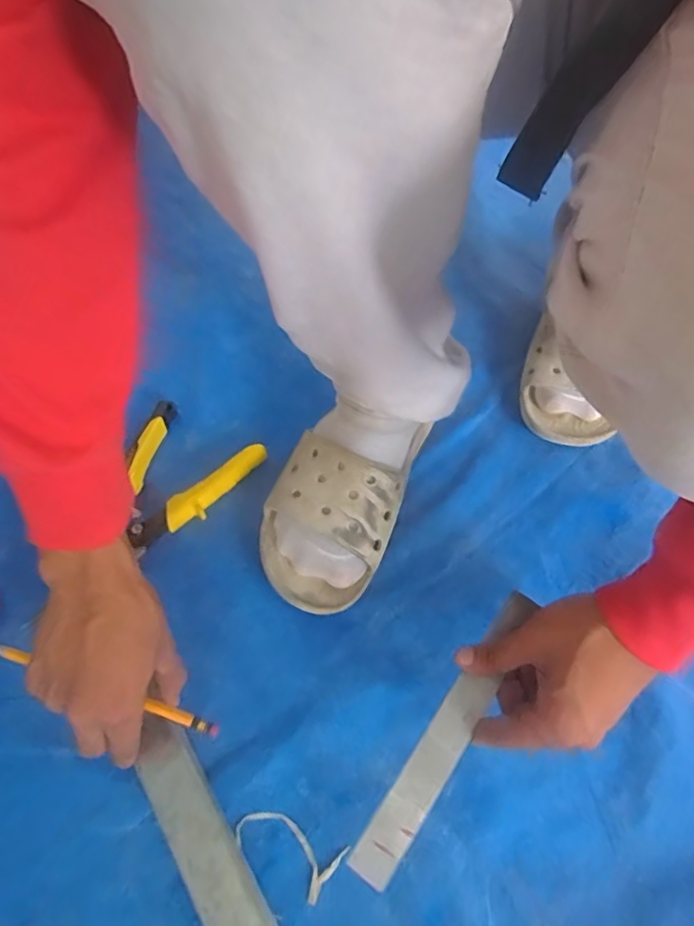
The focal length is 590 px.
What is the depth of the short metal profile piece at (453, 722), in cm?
37.8
